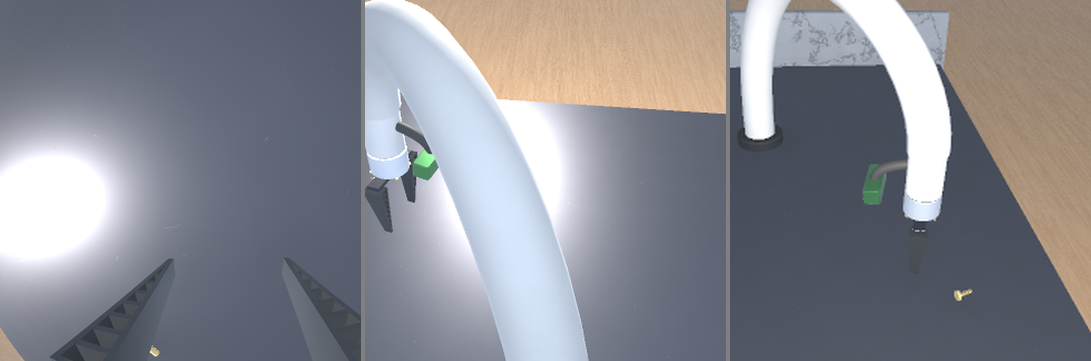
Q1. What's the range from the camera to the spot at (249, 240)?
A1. Along the camera's viewing axis, the spot at (249, 240) is 5.0 inches out.

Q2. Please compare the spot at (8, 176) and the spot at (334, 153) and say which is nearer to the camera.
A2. For the spot at (8, 176) versus the spot at (334, 153), closer to the camera is the spot at (334, 153).

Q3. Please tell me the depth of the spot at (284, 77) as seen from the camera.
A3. The spot at (284, 77) appears at a camera distance of 4.5 inches.

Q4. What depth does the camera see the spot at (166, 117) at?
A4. From the viewpoint of this photo, the spot at (166, 117) is 5.1 inches away.

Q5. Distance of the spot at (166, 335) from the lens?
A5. The spot at (166, 335) has a depth from the camera of 5.8 inches.

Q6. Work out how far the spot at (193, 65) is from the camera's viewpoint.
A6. The estimated depth of the spot at (193, 65) from the camera is 4.8 inches.

